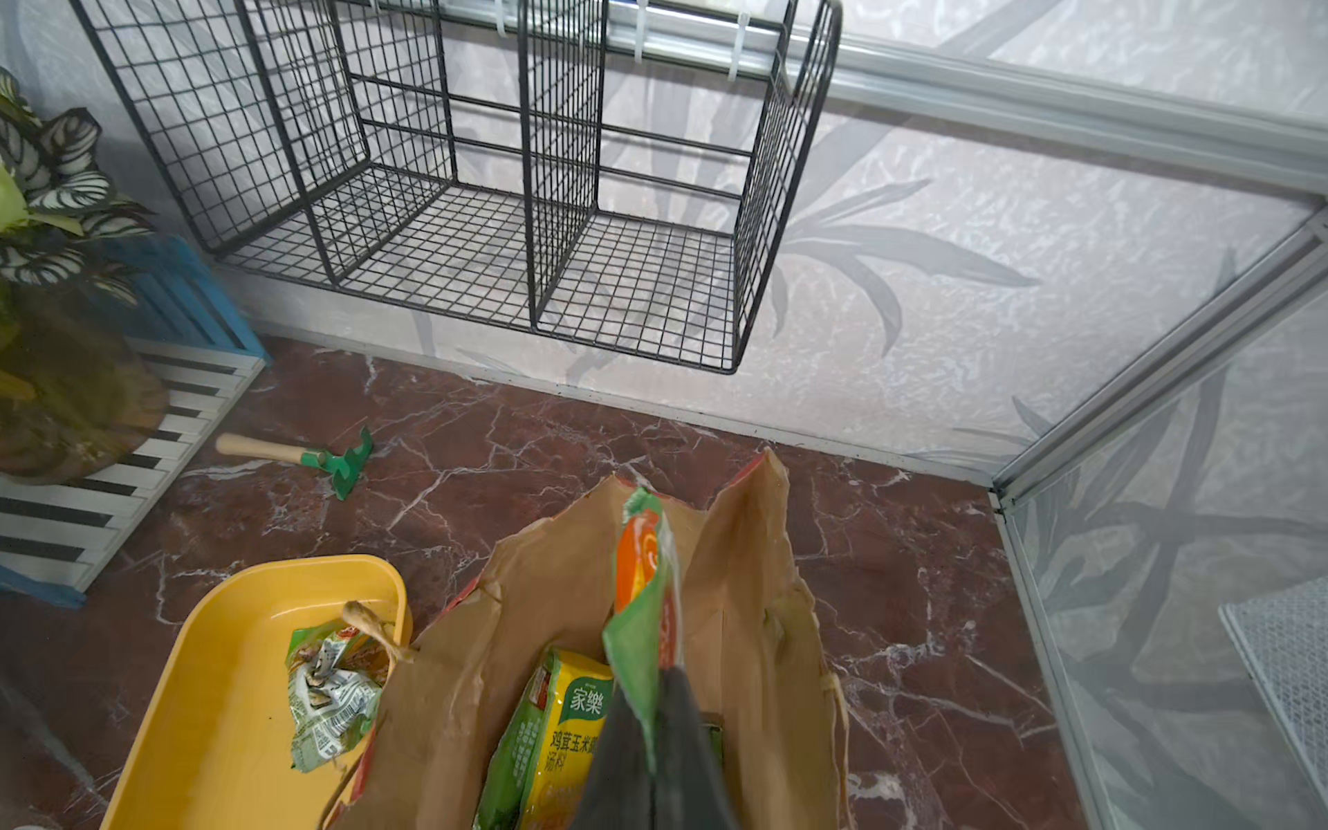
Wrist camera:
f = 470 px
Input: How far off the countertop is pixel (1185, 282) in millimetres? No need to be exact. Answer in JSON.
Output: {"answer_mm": 272}
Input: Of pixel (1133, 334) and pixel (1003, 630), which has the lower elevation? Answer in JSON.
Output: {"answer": "pixel (1003, 630)"}
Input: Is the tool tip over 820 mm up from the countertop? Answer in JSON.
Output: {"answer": false}
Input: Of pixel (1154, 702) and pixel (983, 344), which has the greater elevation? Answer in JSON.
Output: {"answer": "pixel (983, 344)"}
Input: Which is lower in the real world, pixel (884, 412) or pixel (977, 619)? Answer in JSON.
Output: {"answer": "pixel (977, 619)"}
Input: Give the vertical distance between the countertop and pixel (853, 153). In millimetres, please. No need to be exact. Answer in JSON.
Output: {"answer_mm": 319}
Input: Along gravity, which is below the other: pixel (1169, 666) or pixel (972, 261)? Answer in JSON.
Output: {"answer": "pixel (1169, 666)"}
